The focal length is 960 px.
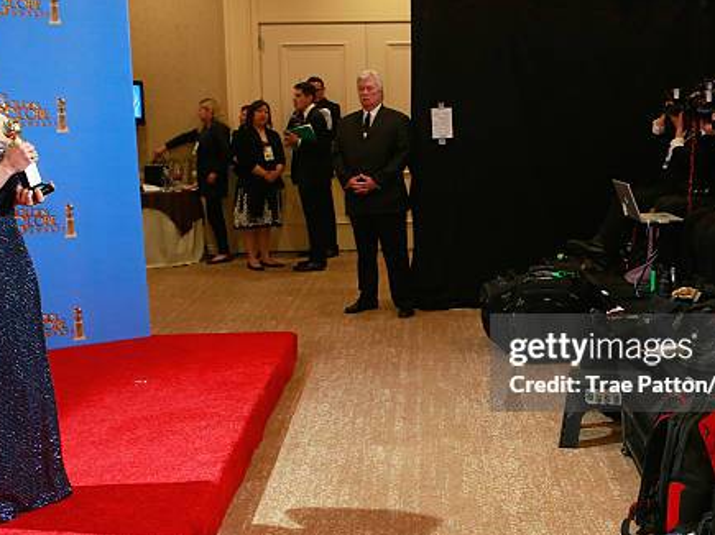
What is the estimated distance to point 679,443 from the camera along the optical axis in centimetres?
267

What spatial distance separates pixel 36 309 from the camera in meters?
2.88

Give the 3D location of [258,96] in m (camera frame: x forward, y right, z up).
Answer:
(8.48, -0.87, 1.51)

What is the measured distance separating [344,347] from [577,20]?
8.47 ft

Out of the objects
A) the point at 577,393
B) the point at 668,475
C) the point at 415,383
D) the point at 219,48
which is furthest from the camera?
the point at 219,48

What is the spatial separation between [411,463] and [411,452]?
117mm

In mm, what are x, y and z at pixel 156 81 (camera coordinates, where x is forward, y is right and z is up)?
(8543, -1770, 1649)

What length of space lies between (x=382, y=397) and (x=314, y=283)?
2915 millimetres

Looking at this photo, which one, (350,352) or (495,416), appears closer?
(495,416)

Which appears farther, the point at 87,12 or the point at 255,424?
the point at 87,12

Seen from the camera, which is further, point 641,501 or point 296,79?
point 296,79

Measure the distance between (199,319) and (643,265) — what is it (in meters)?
2.71

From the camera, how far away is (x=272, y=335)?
196 inches

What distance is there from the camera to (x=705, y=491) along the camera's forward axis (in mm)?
2560

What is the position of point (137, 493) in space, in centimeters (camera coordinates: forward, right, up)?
(302, -68, -70)

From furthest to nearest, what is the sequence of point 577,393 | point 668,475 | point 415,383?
point 415,383
point 577,393
point 668,475

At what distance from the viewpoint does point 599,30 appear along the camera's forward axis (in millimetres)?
5988

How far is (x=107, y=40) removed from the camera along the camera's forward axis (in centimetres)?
485

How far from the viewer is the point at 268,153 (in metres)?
7.77

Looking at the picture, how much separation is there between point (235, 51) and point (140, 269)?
12.7 ft

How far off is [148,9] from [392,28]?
6.99 ft

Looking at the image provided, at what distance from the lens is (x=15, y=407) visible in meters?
2.80

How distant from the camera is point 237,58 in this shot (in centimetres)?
842
